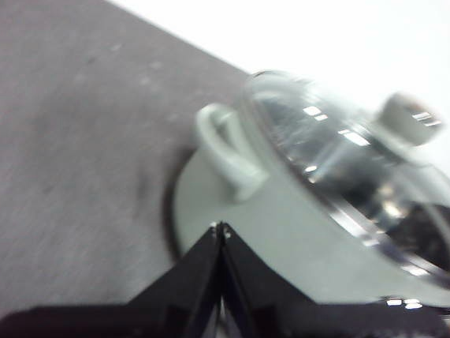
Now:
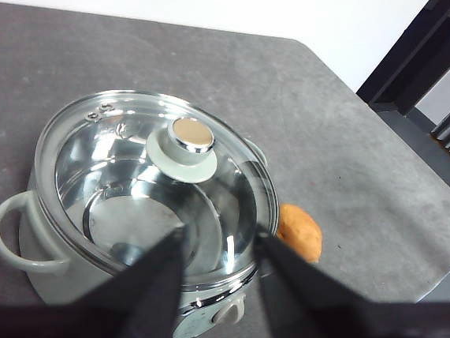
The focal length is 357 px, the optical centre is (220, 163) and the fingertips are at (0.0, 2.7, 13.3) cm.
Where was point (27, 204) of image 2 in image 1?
[229, 119]
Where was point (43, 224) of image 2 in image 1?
[246, 136]
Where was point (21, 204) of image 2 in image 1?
[223, 118]
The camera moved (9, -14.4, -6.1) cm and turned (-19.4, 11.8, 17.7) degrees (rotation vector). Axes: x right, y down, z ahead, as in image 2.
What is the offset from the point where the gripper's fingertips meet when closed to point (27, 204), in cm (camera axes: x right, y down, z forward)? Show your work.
Match in image 1: (229, 119)
Lens distortion: small
Corrected for the turn = (229, 119) rotated by (19.4, -11.8, -17.7) degrees = (116, -4)
Parallax in y = -4 − 204 = -208 px
Pixels from centre = -4 − 163 = -167 px
Depth = (focal length × move down − pixels from centre × move ahead) / parallax = (357 × (-14.4) − (-167) × (-6.1)) / (-208) = (-5140.8 − 1018.7) / (-208) = -6159.5 / (-208) = 29.6 cm
Right of the camera ≈ -15.8 cm
Down from the camera ≈ 3.4 cm
From the fingertips = (right, down, depth) − fingertips = (-15.8, 3.4, 29.6) − (0.0, 2.7, 13.3) = (-15.8, 0.7, 16.3) cm
Between the fingers? no
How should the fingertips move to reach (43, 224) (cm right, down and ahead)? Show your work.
Match in image 1: (246, 136)
Lens distortion: small
Corrected for the turn = (246, 136) rotated by (19.4, -11.8, -17.7) degrees = (141, 11)
Parallax in y = 11 − 224 = -213 px
Pixels from centre = 11 − 163 = -152 px
Depth = (focal length × move down − pixels from centre × move ahead) / parallax = (357 × (-14.4) − (-152) × (-6.1)) / (-213) = (-5140.8 − 927.2) / (-213) = -6068 / (-213) = 28.5 cm
Right of the camera = (x − centre x) × depth / focal length = (43 − 220) × 28.5 / 357 = -14.1 cm
Down from the camera = (y − centre y) × depth / focal length = (224 − 163) × 28.5 / 357 = 4.9 cm
From the fingertips = (right, down, depth) − fingertips = (-14.1, 4.9, 28.5) − (0.0, 2.7, 13.3) = (-14.1, 2.2, 15.2) cm
Between the fingers? no
